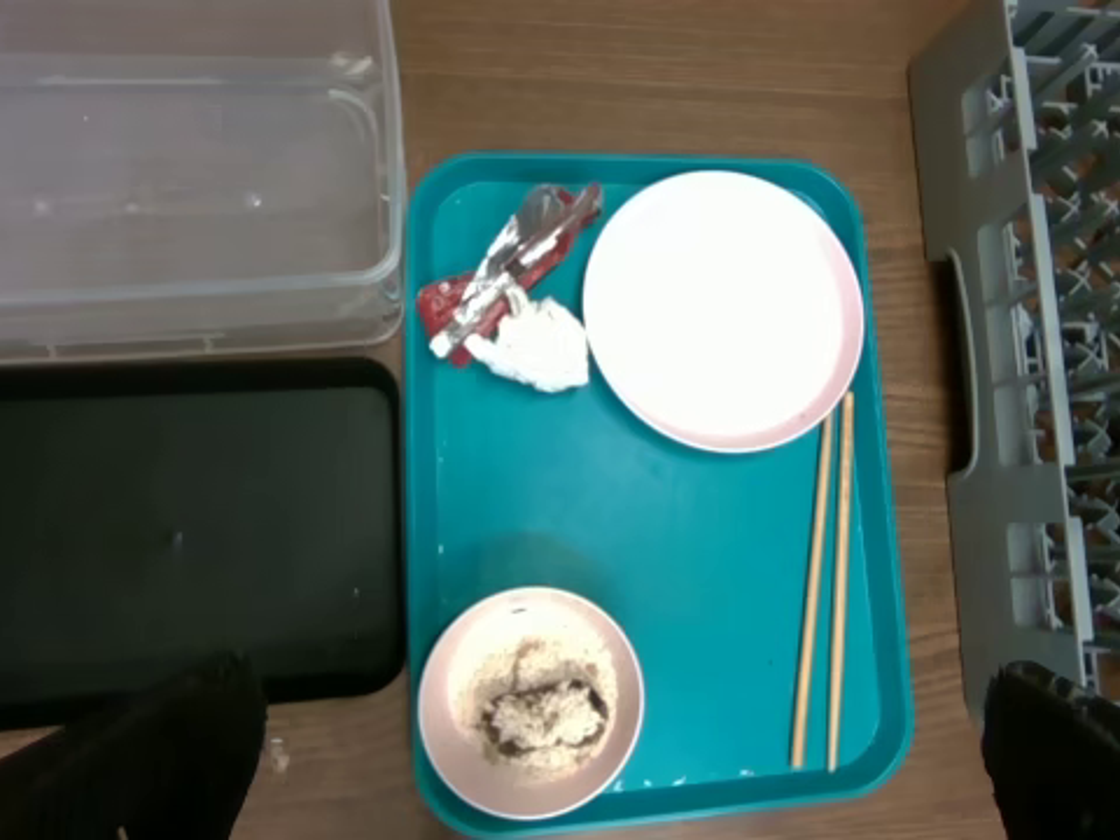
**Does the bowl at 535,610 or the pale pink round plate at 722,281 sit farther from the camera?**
pale pink round plate

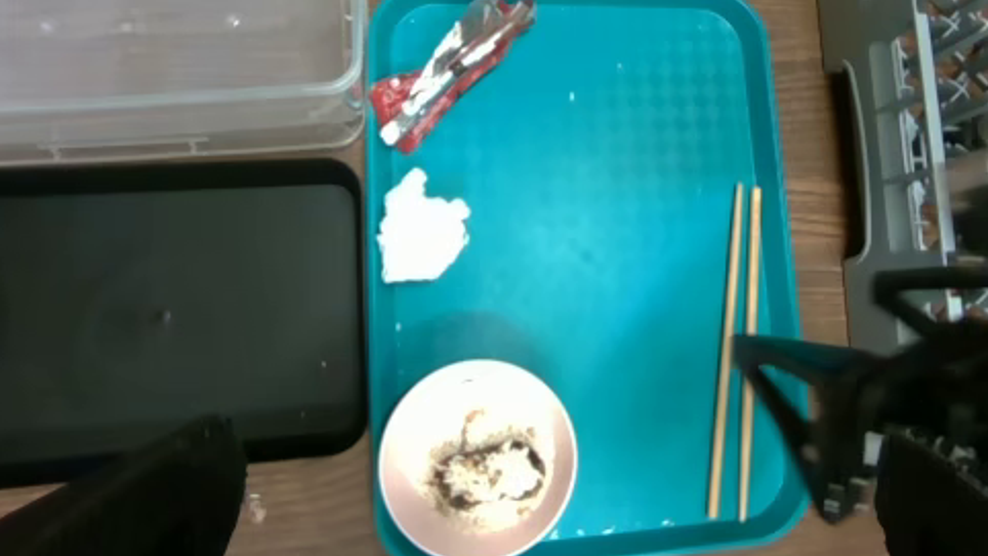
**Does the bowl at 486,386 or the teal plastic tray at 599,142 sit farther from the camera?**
teal plastic tray

